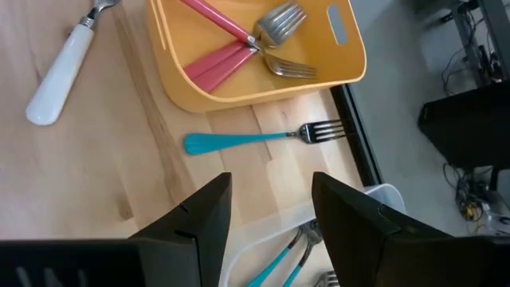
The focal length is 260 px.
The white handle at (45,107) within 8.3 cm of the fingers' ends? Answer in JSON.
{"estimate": false}
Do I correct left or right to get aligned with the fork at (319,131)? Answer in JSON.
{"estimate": "right"}
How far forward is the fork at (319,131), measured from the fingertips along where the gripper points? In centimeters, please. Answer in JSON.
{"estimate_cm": 20.9}
